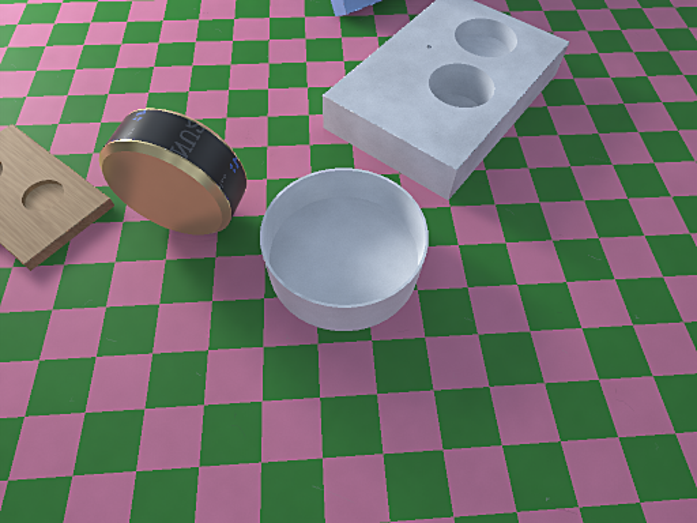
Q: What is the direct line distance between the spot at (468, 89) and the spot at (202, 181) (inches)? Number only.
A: 9.5
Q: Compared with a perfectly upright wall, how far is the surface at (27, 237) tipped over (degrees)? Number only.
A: 90
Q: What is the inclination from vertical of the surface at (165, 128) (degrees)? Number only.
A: 82
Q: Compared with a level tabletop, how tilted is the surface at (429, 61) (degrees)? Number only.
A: 1
